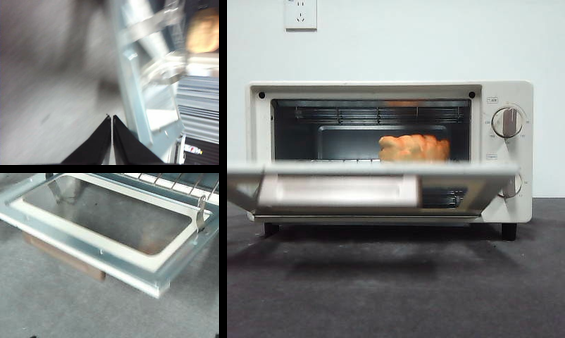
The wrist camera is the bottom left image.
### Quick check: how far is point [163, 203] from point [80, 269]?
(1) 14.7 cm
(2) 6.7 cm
(1)

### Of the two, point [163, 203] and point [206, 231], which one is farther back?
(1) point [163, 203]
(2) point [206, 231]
(1)

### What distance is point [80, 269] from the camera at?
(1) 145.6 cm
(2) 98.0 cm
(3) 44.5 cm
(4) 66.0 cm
(3)

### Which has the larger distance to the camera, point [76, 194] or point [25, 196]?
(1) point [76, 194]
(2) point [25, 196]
(1)

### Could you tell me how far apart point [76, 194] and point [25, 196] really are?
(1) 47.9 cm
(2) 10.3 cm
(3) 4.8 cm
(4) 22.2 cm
(2)

